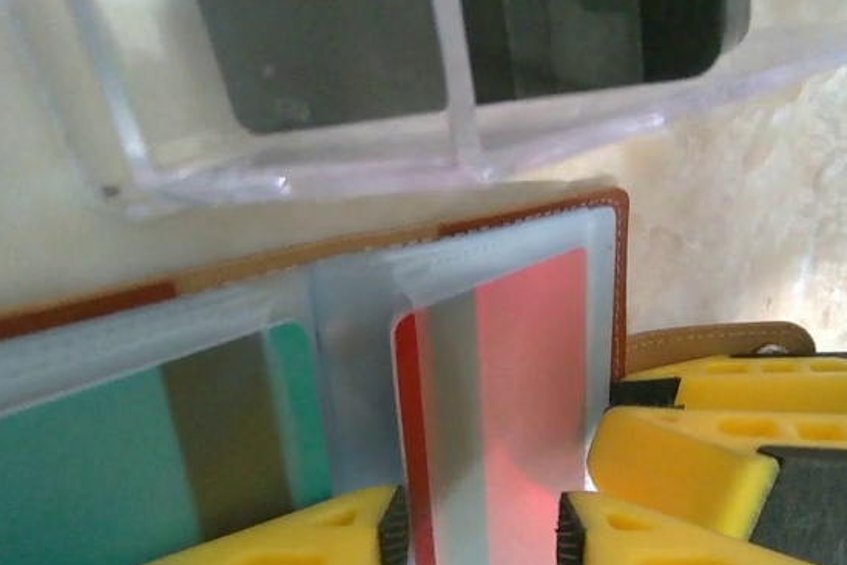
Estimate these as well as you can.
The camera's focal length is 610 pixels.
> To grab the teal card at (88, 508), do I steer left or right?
left
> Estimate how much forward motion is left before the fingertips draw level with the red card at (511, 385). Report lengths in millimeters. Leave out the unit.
26
